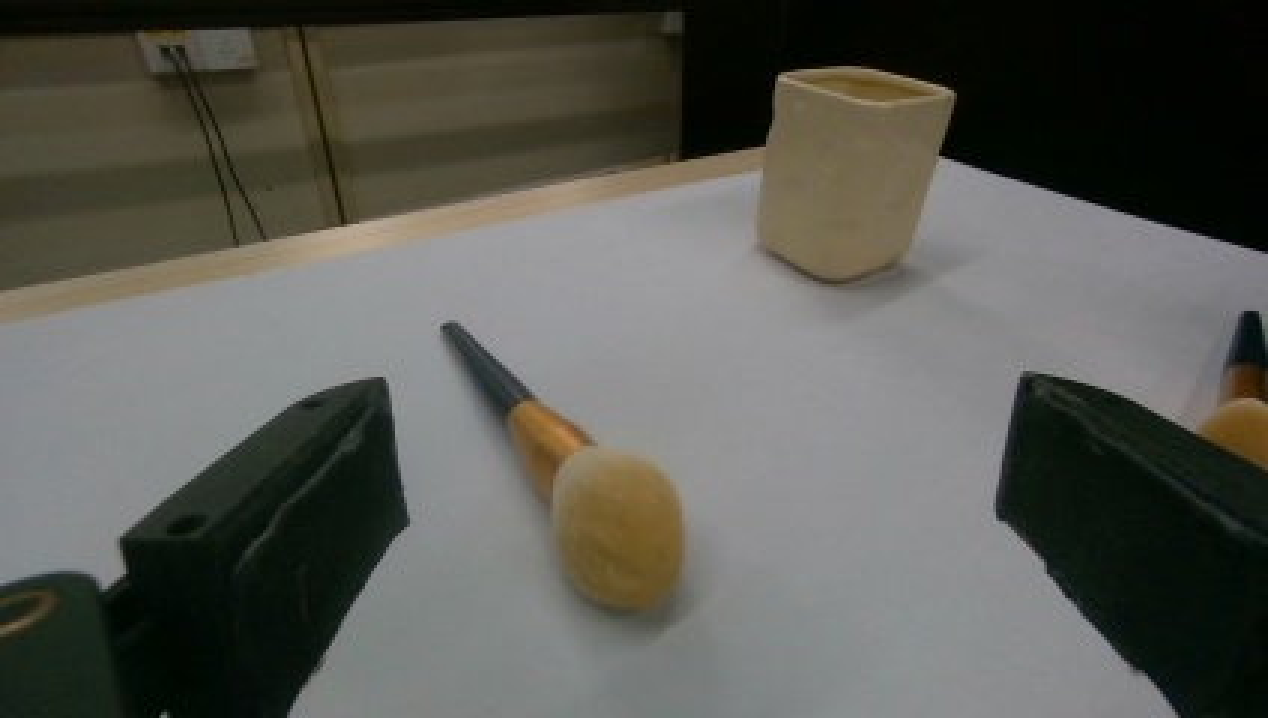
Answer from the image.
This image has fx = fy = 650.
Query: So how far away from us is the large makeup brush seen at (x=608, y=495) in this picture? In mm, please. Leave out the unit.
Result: 198
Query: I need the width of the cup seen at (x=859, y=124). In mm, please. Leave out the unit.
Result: 98
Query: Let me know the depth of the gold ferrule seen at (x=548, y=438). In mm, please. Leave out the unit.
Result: 239
